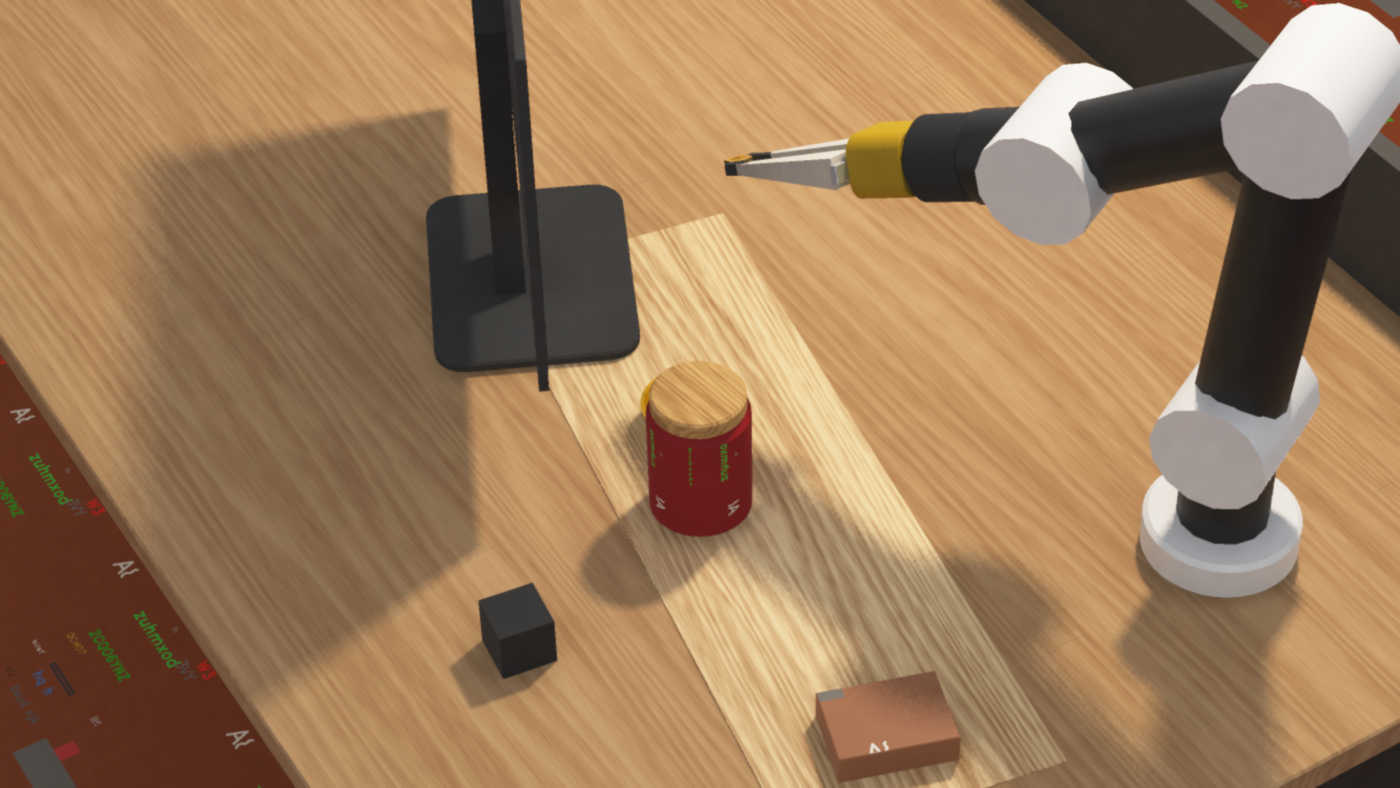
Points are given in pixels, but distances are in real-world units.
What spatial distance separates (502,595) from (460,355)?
1.001ft

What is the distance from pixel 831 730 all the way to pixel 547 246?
0.600 m

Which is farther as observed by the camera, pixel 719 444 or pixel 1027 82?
pixel 1027 82

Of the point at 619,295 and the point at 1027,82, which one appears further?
the point at 1027,82

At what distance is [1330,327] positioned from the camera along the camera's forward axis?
2601 mm

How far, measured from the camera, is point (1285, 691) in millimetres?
2313

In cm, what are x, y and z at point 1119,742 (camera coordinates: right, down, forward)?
(30.3, 25.2, 228.0)

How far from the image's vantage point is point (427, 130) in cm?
281.4

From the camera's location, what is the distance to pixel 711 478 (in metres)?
2.387

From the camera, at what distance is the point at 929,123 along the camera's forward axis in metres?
2.319

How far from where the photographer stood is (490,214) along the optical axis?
2.572 m

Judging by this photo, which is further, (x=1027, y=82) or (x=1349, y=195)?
(x=1027, y=82)

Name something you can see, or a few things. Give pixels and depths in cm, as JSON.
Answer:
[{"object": "jar", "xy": [699, 449], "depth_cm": 236.5}, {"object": "monitor", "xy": [494, 250], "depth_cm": 259.9}]

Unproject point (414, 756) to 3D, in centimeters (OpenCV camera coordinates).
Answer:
(-20.7, 26.2, 228.3)

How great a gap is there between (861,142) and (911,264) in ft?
1.114

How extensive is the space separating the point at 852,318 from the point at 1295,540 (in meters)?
0.438

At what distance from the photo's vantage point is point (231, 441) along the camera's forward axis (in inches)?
99.48

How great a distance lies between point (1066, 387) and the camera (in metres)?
2.554
